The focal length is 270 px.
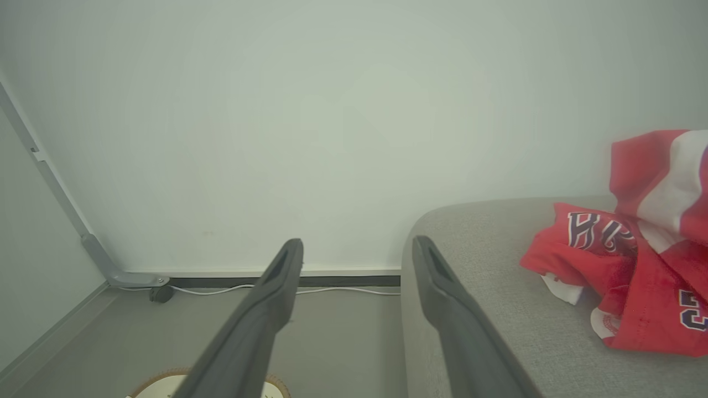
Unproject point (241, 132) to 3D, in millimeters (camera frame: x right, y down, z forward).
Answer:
(-264, -208, 647)

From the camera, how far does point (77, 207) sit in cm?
79.0

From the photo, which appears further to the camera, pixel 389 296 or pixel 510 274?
pixel 389 296

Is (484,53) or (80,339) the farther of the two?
(80,339)

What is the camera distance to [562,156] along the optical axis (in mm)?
608

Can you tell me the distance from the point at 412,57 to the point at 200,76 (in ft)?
1.498

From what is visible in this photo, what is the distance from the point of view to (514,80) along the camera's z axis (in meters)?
0.540

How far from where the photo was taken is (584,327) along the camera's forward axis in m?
0.241

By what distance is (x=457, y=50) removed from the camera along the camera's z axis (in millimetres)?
523

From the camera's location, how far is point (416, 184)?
68.0 cm

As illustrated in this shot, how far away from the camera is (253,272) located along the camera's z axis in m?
0.864

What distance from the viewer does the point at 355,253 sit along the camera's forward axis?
81.3 cm

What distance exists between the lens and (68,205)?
769 mm

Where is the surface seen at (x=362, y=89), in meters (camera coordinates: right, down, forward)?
(0.022, -0.279, 0.577)

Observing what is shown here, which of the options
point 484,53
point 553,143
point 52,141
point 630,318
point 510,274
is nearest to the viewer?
point 630,318

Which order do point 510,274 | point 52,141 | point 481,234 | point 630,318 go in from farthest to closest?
1. point 52,141
2. point 481,234
3. point 510,274
4. point 630,318

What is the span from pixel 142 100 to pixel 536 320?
0.855 m

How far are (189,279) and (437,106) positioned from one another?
0.917m

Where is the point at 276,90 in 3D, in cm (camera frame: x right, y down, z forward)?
(-16.5, -28.3, 59.2)

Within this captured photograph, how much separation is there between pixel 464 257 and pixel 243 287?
2.454 feet

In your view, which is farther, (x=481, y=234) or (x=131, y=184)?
(x=131, y=184)

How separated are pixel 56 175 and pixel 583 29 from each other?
4.323ft

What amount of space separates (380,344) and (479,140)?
0.544 m
